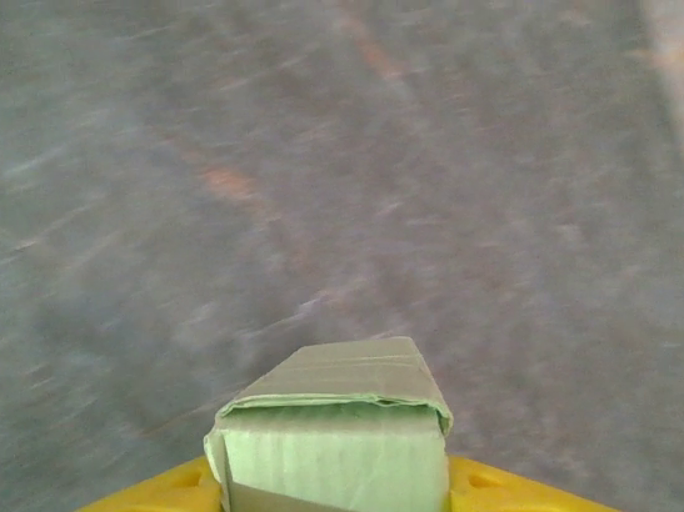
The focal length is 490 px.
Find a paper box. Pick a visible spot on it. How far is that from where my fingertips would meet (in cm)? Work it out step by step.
Where the fingertips would meet: pixel (340, 479), depth ≈ 9.3 cm
Paper box: pixel (326, 452), depth ≈ 8.1 cm
Ahead = object depth − fingertip depth = 8.1 − 9.3 = -1.2 cm
Right of the fingertips ≈ -0.2 cm
Down from the fingertips ≈ -0.9 cm
Straight-line distance = √(ahead² + right² + down²) = √((-1.2)² + (-0.2)² + (-0.9)²) = 1.5 cm
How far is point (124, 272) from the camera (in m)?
0.180
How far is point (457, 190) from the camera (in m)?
0.255
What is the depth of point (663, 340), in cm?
33.4
